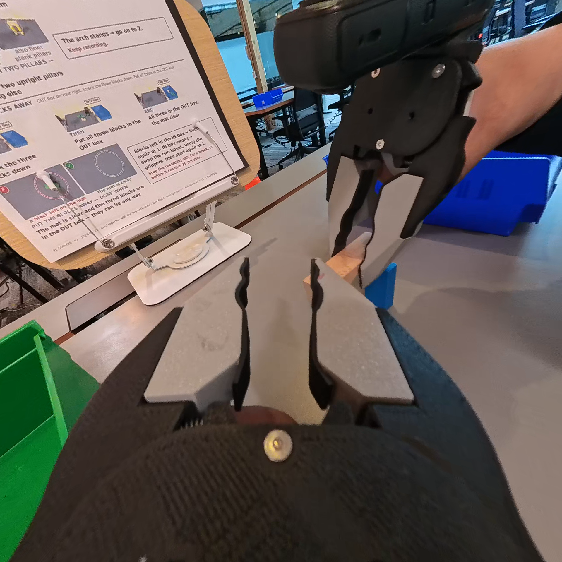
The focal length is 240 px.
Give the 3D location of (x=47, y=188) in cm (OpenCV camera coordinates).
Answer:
(-25.9, -10.2, 26.1)

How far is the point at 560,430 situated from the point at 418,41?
10.13 inches

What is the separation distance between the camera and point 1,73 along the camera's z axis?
23.1 centimetres

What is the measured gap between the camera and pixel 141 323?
359 millimetres

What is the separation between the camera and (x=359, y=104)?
16.4cm

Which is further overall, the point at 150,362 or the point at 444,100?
the point at 444,100

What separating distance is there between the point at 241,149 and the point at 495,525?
0.431 meters

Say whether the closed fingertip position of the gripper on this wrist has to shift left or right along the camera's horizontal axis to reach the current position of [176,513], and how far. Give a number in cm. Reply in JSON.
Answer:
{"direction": "left", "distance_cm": 1.8}

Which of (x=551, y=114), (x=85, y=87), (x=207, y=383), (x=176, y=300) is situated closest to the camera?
(x=207, y=383)

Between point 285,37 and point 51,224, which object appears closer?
point 285,37

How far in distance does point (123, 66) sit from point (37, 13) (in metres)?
0.073

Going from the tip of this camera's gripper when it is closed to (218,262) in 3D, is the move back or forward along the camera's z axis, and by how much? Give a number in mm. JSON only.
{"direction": "forward", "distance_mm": 275}

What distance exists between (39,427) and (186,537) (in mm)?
360

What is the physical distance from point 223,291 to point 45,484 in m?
0.291

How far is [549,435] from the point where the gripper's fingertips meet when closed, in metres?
0.225

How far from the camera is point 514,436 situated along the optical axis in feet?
0.552

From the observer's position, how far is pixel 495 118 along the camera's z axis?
14.8 centimetres

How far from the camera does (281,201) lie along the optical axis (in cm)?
57.0

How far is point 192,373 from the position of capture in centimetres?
6.8

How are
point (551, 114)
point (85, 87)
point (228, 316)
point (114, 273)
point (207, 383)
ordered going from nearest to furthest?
point (207, 383)
point (228, 316)
point (551, 114)
point (85, 87)
point (114, 273)

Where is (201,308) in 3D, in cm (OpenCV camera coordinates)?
(-3.1, 1.1, 9.2)

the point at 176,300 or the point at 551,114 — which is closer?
the point at 551,114

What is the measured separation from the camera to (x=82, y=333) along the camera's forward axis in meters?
0.375

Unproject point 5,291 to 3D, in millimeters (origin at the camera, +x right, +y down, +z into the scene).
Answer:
(-2760, 110, 2364)

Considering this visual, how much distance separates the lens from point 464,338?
22.7 centimetres

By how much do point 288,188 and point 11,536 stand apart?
2.191 feet

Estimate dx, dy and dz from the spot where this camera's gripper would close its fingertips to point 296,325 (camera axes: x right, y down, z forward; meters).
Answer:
(0.019, 0.069, 0.135)
